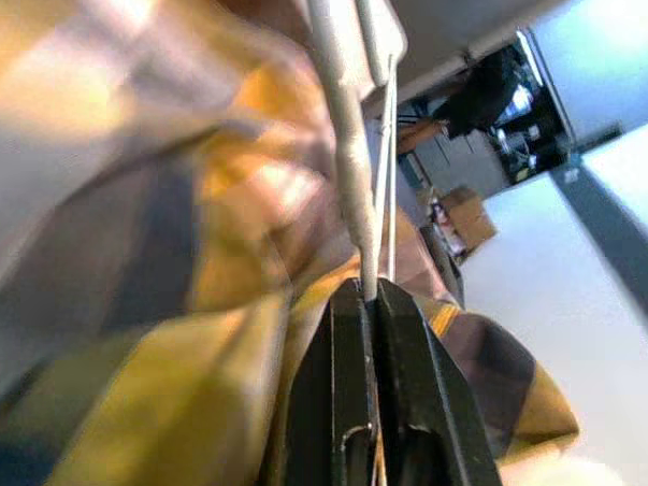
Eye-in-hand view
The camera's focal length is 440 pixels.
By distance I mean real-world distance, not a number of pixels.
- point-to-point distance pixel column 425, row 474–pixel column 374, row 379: 0.6 inches
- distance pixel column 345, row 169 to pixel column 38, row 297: 3.2 inches
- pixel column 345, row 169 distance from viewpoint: 3.2 inches
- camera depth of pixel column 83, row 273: 4.6 inches
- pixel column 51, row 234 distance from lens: 4.3 inches
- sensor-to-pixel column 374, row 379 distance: 3.0 inches
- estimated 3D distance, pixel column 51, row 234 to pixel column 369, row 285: 3.2 inches
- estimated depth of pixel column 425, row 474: 2.7 inches
